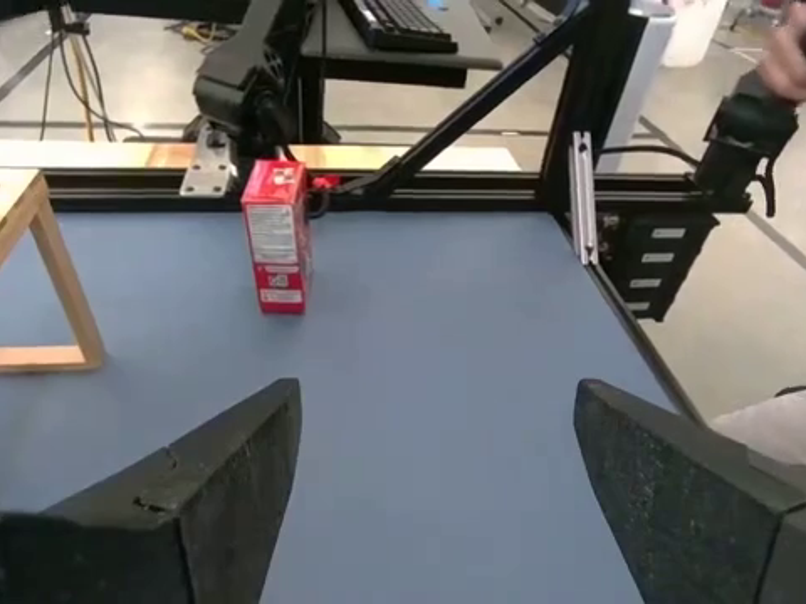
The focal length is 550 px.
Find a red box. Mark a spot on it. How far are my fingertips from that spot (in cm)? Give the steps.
Where the fingertips would meet: pixel (441, 402), depth ≈ 11.0 cm
Red box: pixel (276, 190), depth ≈ 43.1 cm
Forward = object depth - fingertip depth = 43.1 - 11.0 = 32.1 cm
Right of the fingertips ≈ -10.1 cm
Down from the fingertips ≈ -11.2 cm
Straight-line distance = sqrt(forward^2 + right^2 + down^2) = sqrt(32.1^2 + (-10.1)^2 + (-11.2)^2) = 35.5 cm
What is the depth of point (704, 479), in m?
0.07
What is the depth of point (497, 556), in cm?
35.0
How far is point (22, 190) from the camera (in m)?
0.32
